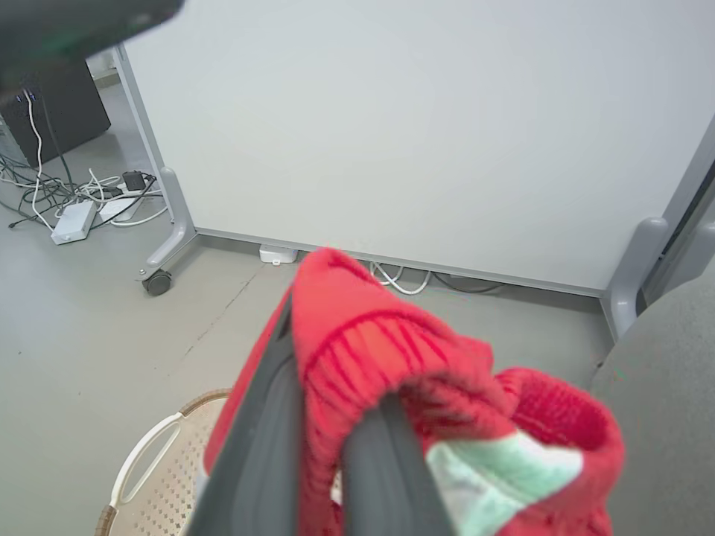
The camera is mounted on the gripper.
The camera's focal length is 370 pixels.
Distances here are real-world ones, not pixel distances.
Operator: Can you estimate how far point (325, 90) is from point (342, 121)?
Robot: 2.4 inches
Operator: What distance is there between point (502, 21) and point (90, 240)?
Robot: 45.5 inches
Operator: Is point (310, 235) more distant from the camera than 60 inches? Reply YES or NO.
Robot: NO
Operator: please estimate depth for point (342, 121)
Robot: 25.4 inches
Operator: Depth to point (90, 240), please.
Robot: 40.1 inches
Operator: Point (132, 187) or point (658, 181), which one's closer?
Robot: Point (658, 181)
